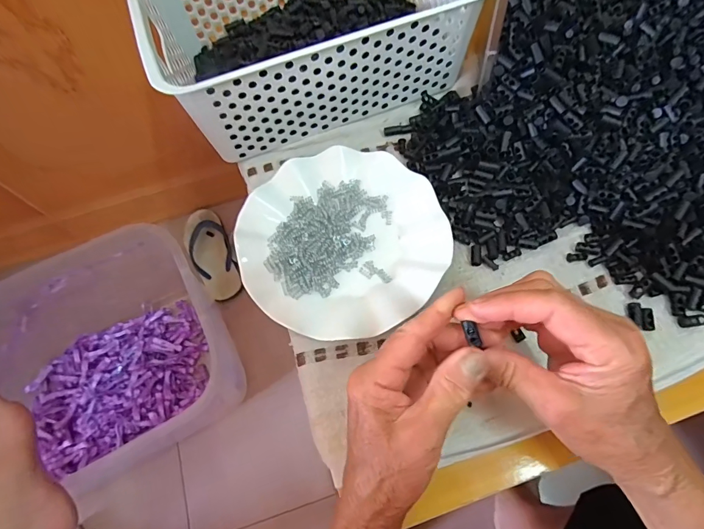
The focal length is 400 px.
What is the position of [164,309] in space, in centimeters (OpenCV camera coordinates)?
(-40.1, 9.7, 85.5)

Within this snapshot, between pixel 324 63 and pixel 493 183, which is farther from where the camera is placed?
pixel 493 183

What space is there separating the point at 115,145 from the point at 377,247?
630 mm

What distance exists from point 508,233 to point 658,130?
15.5cm

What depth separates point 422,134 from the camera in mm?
399

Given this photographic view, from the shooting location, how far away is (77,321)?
896mm

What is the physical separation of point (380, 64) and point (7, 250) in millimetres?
953

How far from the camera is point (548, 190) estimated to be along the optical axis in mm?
365

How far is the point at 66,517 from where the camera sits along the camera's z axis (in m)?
0.484

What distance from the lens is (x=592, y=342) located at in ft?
0.708

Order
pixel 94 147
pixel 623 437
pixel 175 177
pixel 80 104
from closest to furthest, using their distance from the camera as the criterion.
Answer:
1. pixel 623 437
2. pixel 80 104
3. pixel 94 147
4. pixel 175 177

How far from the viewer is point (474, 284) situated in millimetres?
353

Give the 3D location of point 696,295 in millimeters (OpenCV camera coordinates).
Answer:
(283, 26, 328)

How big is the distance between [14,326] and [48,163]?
1.240 ft

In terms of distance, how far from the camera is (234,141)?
0.385 meters

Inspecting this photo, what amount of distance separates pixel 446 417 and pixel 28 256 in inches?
41.34

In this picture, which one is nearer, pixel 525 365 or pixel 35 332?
pixel 525 365

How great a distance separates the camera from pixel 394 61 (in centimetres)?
37.1

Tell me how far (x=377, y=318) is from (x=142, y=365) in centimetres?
65.6

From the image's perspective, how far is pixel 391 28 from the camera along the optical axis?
1.103 feet

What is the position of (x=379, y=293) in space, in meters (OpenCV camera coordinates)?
(0.024, 0.025, 0.345)

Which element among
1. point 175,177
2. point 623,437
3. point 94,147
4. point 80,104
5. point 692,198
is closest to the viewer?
point 623,437

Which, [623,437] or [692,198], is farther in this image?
[692,198]
